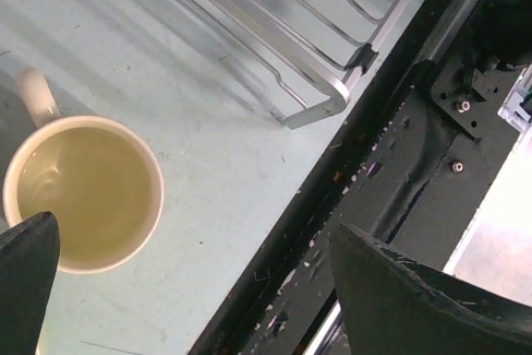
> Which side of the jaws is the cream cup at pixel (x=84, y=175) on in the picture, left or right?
left
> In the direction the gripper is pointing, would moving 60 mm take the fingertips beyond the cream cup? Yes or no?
no
